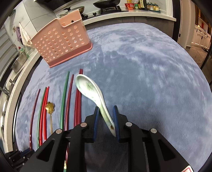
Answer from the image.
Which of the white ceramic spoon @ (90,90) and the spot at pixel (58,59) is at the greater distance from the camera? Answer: the spot at pixel (58,59)
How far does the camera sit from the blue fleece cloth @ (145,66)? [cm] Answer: 14.4 centimeters
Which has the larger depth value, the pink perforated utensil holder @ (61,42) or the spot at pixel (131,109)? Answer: the pink perforated utensil holder @ (61,42)
